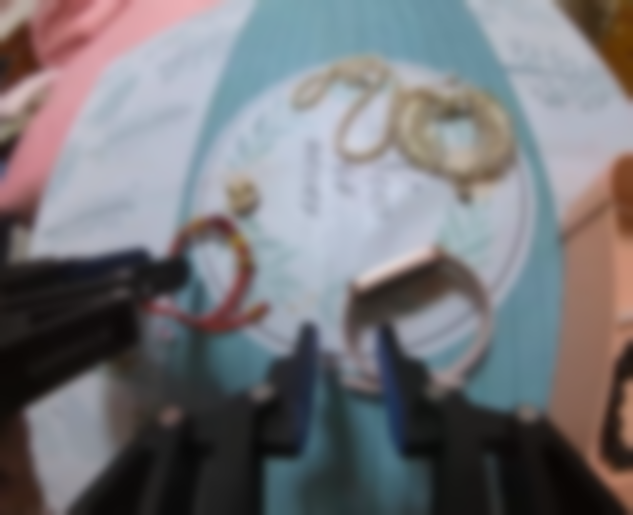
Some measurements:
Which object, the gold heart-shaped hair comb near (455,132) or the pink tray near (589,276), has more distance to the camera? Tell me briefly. the gold heart-shaped hair comb
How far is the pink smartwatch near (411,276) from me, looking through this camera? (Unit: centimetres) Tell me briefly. Looks like 12.8 centimetres.
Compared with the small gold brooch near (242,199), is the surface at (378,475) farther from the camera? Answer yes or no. No.
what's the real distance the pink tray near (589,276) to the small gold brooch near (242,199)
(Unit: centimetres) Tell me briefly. approx 18.6 centimetres
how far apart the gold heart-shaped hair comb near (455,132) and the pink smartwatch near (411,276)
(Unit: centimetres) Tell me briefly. Looks like 9.6 centimetres.
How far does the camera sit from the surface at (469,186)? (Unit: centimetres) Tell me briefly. About 14.5 centimetres.
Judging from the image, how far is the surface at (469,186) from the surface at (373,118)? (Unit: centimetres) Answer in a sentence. The distance is about 7.2 centimetres.
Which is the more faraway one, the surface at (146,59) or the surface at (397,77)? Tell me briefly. the surface at (146,59)
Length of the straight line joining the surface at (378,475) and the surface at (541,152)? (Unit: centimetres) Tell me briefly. Roughly 20.1 centimetres.
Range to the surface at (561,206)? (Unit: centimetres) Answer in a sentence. The depth is 12.8 centimetres.
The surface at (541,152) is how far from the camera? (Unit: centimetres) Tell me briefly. Roughly 13.9 centimetres from the viewpoint.
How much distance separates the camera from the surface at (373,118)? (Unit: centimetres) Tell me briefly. Approximately 17.2 centimetres.
